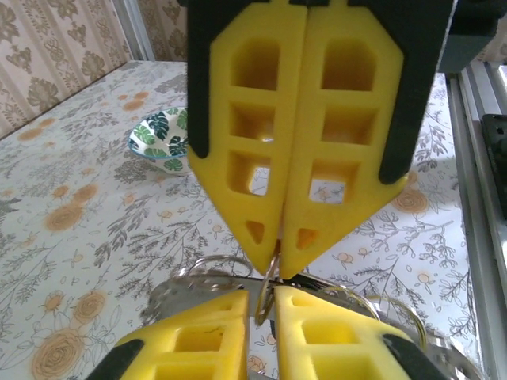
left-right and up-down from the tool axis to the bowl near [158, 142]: 13.8 centimetres to the left, then 5.5 centimetres down.
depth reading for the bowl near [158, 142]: 42.7 centimetres.
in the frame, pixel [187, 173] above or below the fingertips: Above.
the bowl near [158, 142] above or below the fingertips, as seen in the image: Above.
